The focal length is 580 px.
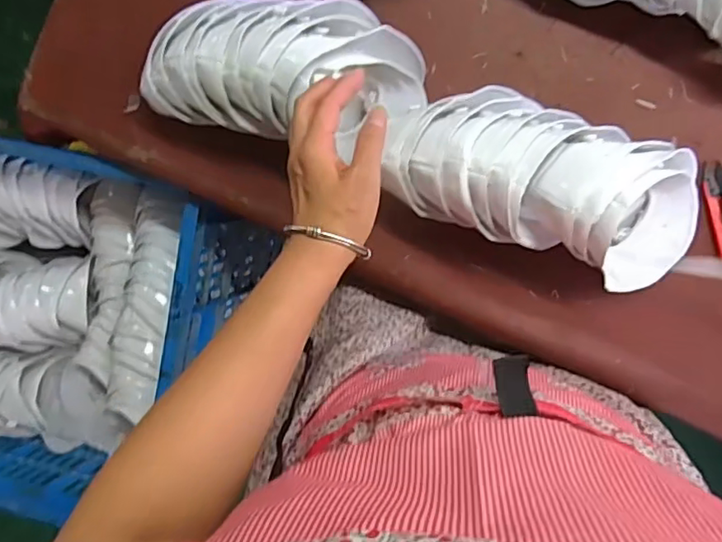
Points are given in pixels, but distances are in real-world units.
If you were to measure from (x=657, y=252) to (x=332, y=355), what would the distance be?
0.336 meters

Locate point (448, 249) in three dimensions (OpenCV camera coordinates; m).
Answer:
(0.095, -0.026, 0.623)

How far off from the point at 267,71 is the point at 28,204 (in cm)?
53.3

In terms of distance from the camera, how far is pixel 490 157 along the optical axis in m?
0.496

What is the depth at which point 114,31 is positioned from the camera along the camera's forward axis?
650 mm

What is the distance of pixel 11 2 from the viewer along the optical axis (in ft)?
4.781

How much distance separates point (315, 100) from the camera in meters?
0.452

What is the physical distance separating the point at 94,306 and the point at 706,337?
85.2 centimetres

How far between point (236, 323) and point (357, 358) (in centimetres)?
19.4

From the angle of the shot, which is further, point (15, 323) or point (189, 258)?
point (15, 323)

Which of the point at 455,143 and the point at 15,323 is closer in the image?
the point at 455,143

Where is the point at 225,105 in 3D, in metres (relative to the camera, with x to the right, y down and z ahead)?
(-0.132, -0.164, 0.553)

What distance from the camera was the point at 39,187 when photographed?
2.779 feet

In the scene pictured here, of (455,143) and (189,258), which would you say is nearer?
(455,143)

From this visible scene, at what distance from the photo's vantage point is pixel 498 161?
0.495 meters

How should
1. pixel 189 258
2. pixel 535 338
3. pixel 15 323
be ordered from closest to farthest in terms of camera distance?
pixel 535 338, pixel 189 258, pixel 15 323

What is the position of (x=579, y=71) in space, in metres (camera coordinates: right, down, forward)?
(0.229, -0.210, 0.580)

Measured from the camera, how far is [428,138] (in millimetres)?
524

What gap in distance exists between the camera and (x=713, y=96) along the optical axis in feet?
1.821

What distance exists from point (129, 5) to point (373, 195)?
0.429 m

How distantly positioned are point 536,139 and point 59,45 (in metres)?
0.558

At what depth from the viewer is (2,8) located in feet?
4.791

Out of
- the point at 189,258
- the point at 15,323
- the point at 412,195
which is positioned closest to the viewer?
the point at 412,195
